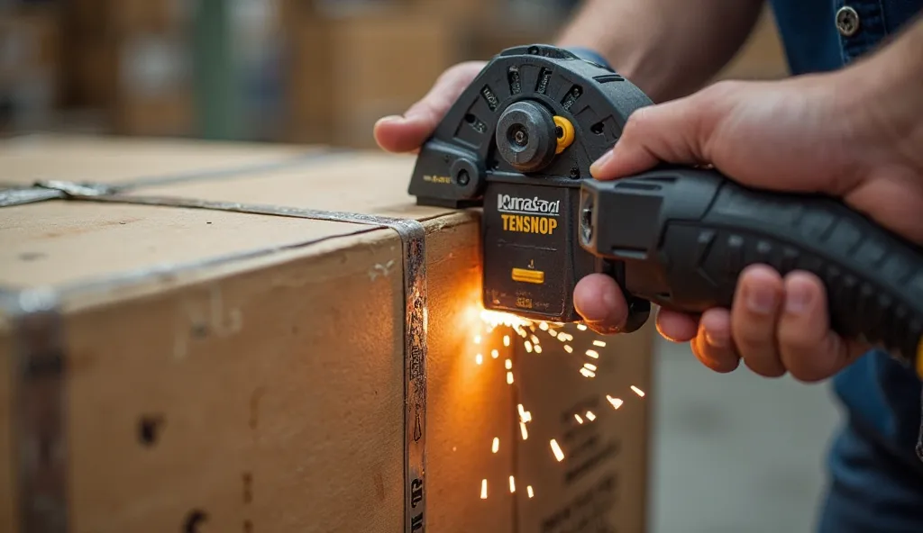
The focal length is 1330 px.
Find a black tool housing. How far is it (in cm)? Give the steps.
Location: (528, 172)
Edge pixels: (520, 312), (536, 44)
Apparent span = √((536 - 520)² + (312 - 44)²) = 268 px
Physical span ≈ 15.5 cm
Distance from the camera = focal length · physical span / apparent span = 1330 · 15.5 / 268 = 76.9 cm
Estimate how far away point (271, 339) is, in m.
0.649
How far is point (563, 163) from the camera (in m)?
0.754
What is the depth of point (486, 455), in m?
0.827
